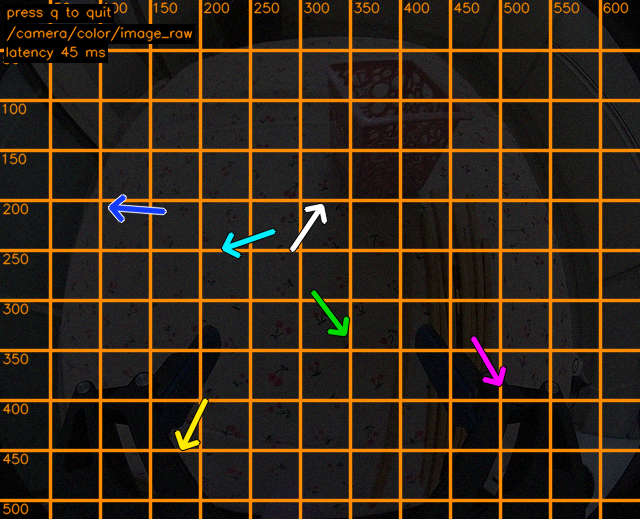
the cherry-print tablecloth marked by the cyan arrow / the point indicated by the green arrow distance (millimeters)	115
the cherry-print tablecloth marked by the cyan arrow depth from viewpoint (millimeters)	188
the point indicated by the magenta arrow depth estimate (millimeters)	60
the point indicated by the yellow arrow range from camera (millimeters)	137
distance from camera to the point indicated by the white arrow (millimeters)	198
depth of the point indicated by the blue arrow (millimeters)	204
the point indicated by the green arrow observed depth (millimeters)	169
